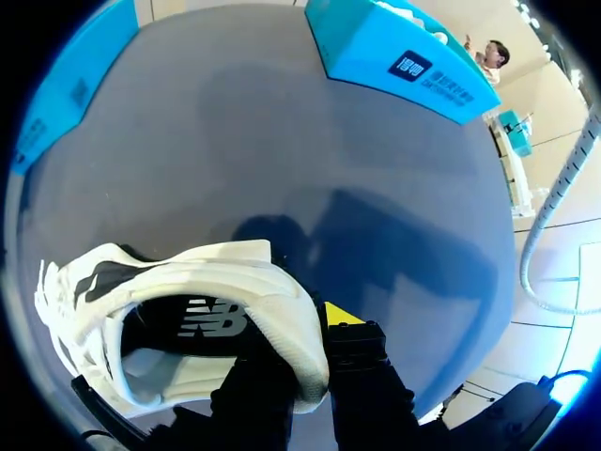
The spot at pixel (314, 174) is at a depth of 19.9 centimetres.
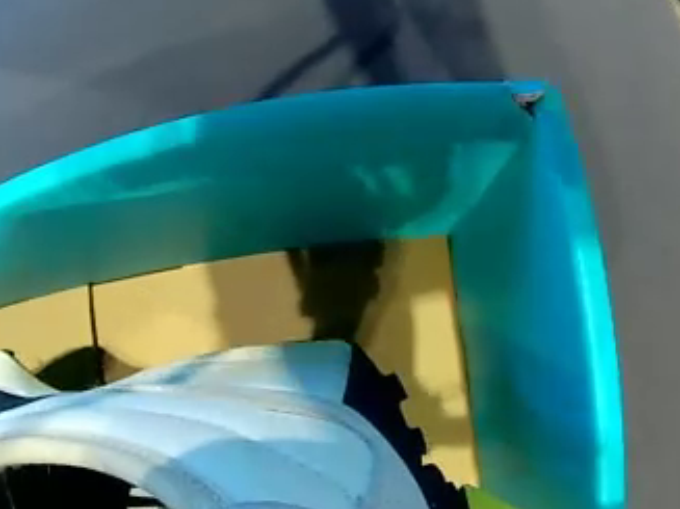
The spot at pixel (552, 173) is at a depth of 9.5 centimetres.
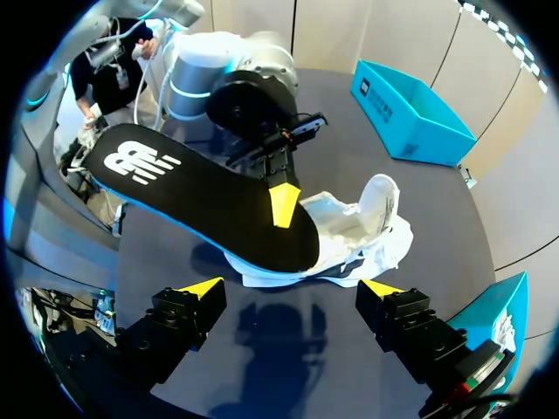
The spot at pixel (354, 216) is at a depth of 21.2 centimetres.
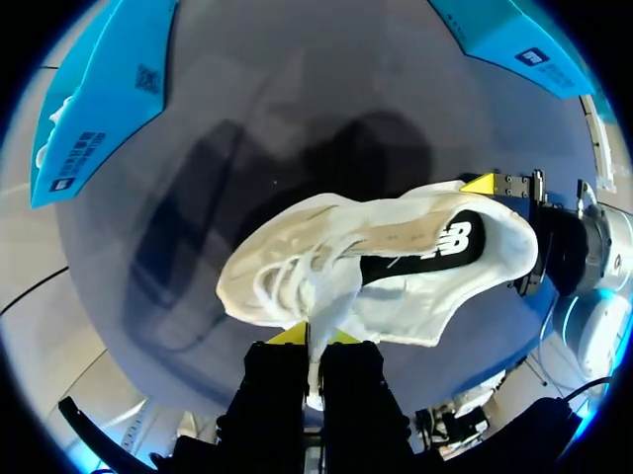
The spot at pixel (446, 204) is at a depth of 11.9 centimetres.
